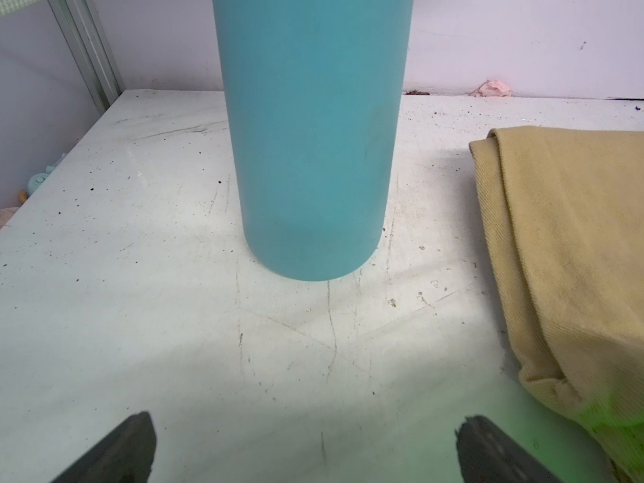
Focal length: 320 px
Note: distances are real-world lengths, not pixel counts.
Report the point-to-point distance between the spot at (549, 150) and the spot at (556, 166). 0.6 inches
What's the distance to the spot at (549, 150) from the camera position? 9.4 inches
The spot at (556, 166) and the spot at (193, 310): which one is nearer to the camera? the spot at (193, 310)
